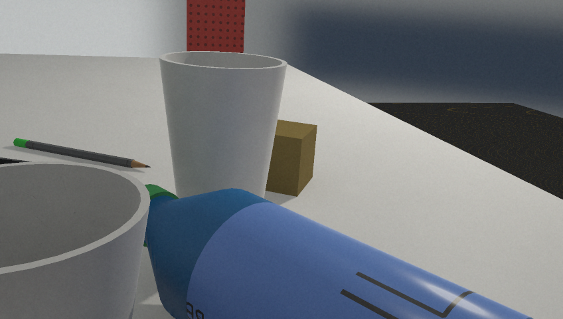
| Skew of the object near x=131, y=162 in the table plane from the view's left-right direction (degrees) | 18° |
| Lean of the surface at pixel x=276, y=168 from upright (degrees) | 0° |
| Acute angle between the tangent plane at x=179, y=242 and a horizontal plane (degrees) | 52° |
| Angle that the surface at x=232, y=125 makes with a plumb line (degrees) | 6° |
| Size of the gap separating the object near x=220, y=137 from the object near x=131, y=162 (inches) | 3.2 in |
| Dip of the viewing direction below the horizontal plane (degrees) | 19° |
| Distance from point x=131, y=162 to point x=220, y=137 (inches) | 6.3 in |
